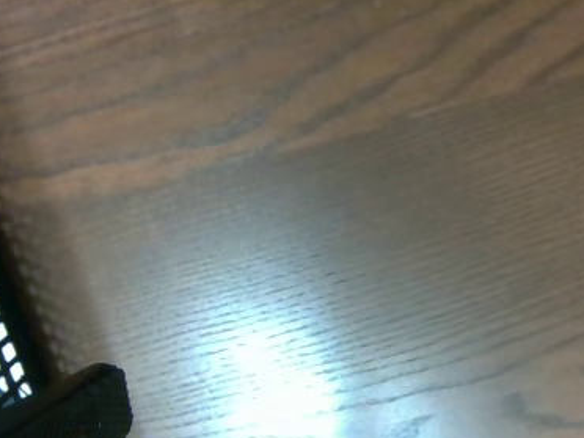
proximity winner the point at x=236, y=388 vs the point at x=565, y=90	The point at x=565, y=90
the point at x=226, y=410 camera range	0.321m
depth to the point at x=247, y=160	0.284m
